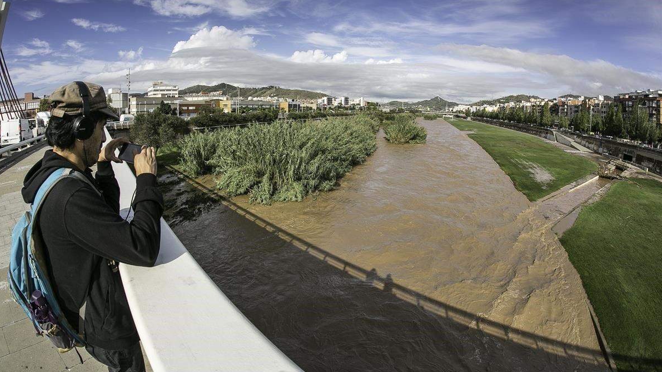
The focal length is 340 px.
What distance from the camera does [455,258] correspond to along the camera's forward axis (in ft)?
29.8

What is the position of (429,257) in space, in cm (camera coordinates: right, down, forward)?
(260, 188, 900)

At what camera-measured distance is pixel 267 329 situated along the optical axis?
620cm

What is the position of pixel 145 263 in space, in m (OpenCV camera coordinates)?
(-0.86, 0.36, 1.58)

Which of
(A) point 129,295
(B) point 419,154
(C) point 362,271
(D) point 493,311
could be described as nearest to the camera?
(A) point 129,295

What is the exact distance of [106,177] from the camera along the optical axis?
2.08 meters

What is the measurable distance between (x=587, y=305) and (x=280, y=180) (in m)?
9.96

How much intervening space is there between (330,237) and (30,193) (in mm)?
8833

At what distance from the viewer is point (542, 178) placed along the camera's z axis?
21.4 meters

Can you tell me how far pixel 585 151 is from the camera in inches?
1607

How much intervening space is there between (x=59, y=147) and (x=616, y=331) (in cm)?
923

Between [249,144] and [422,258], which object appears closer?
[422,258]

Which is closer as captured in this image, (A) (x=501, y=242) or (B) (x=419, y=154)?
(A) (x=501, y=242)

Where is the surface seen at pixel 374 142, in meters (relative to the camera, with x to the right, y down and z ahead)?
(3.54, -3.59, 27.96)

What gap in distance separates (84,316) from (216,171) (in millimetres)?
14146

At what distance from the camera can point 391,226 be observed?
11.0 m

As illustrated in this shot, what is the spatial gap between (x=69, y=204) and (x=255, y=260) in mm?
7492

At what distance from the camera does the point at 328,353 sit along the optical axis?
5712 mm

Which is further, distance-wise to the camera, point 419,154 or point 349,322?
point 419,154

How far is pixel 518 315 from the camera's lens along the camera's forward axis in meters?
6.93

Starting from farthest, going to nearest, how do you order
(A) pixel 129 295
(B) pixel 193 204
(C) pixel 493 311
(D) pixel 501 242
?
1. (B) pixel 193 204
2. (D) pixel 501 242
3. (C) pixel 493 311
4. (A) pixel 129 295

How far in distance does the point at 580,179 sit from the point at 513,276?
18.1 metres

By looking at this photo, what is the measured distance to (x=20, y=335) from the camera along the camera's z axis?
9.78 ft
